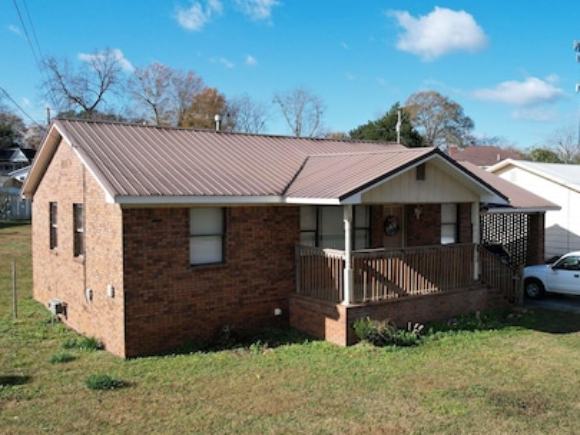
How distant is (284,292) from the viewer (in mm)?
12563

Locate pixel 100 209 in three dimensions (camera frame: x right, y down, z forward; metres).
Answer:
(-3.74, -0.16, 11.47)

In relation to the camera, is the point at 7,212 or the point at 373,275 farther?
the point at 7,212

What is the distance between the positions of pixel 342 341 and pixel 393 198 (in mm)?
3136

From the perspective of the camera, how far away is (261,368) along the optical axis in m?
9.78

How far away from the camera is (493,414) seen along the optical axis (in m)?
7.46

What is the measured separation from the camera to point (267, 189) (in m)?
12.0

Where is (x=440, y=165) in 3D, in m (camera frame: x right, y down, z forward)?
(3.38, -1.18, 12.47)

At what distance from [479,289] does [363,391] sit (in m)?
6.08

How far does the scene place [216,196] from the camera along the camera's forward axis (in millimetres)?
11063

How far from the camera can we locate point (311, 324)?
1193 centimetres

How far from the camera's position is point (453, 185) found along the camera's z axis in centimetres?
1298

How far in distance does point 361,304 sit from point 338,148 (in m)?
6.98

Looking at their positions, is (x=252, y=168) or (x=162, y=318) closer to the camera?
(x=162, y=318)

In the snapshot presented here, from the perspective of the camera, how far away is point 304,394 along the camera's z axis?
8.43m

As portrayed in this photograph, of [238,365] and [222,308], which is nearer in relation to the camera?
[238,365]

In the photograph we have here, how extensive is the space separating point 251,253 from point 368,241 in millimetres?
3543

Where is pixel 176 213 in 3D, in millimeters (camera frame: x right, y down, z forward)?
(-2202, -74, 11224)

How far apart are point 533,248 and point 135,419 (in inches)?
600

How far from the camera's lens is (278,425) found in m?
7.25

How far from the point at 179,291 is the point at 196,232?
123 centimetres

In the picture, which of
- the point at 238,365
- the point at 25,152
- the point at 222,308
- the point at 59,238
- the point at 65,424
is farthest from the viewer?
the point at 25,152

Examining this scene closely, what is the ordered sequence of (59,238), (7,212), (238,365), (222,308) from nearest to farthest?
(238,365)
(222,308)
(59,238)
(7,212)
